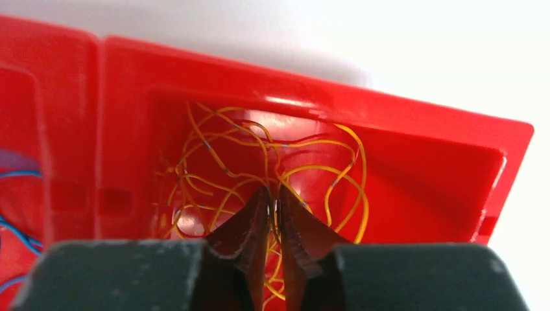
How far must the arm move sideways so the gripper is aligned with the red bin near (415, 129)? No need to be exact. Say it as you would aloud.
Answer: four centimetres to the right
